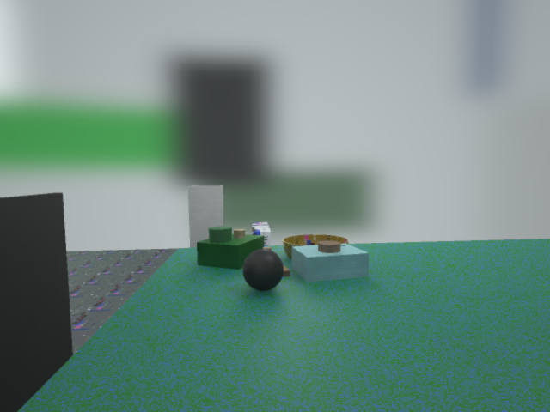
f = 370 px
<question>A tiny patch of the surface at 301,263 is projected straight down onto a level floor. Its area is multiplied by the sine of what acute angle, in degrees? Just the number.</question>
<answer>0</answer>
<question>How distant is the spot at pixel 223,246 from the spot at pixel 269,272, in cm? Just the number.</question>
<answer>19.9</answer>
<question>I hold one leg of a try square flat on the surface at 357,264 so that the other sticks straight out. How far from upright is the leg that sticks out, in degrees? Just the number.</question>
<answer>90</answer>
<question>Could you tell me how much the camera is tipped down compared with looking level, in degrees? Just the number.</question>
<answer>5</answer>
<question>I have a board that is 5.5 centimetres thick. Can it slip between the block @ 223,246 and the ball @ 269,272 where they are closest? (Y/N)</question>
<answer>Y</answer>
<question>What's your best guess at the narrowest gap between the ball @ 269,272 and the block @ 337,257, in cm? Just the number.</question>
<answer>5.2</answer>
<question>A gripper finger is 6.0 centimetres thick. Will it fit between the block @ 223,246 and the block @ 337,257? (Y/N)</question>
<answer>Y</answer>
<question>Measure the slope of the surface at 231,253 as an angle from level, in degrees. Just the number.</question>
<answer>90</answer>
